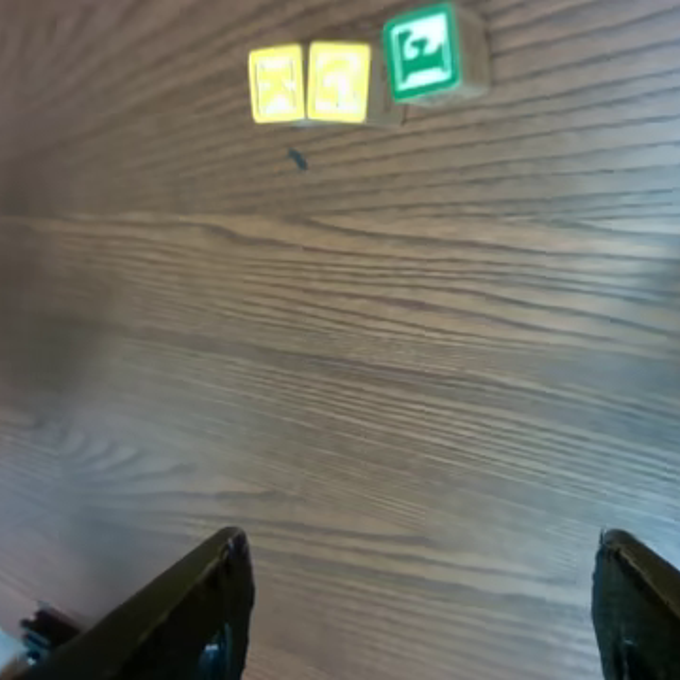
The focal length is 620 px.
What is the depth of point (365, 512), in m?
0.338
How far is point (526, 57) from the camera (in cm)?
24.1
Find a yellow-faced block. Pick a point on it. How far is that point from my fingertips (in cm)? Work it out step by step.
Where the fingertips would meet: at (418, 562), depth ~ 9.5 cm
Yellow-faced block: at (276, 63), depth ~ 26.4 cm
Ahead = object depth - fingertip depth = 26.4 - 9.5 = 16.9 cm
Right of the fingertips ~ -6.2 cm
Down from the fingertips ~ -15.4 cm
Straight-line distance = sqrt(ahead**2 + right**2 + down**2) = sqrt(16.9**2 + (-6.2)**2 + (-15.4)**2) = 23.7 cm
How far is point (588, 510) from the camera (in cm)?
27.1
